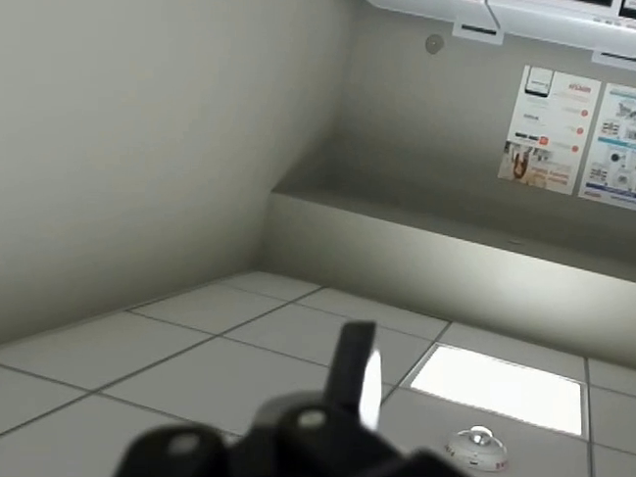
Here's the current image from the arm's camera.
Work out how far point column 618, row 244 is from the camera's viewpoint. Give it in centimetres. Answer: 387.5 centimetres
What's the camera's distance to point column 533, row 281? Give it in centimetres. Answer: 309.3 centimetres
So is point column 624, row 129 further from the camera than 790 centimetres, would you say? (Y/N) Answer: N
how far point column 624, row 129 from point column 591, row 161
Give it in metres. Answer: 0.249 metres
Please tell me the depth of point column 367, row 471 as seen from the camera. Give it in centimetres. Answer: 9.8 centimetres
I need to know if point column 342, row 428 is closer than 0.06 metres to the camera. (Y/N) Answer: N
